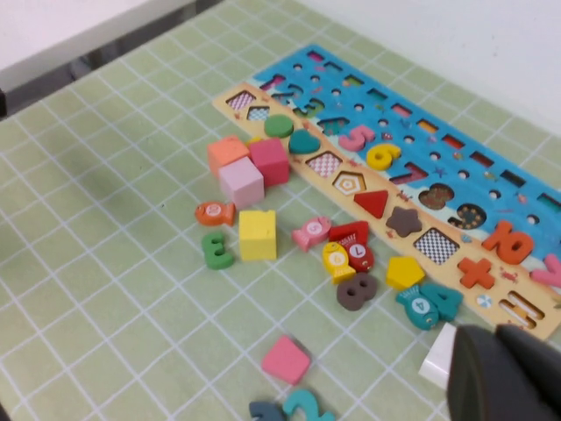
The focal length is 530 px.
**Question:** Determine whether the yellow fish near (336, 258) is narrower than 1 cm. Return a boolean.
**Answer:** False

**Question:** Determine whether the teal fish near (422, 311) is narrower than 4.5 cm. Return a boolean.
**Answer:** True

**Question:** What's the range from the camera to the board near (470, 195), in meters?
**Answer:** 0.565 m.

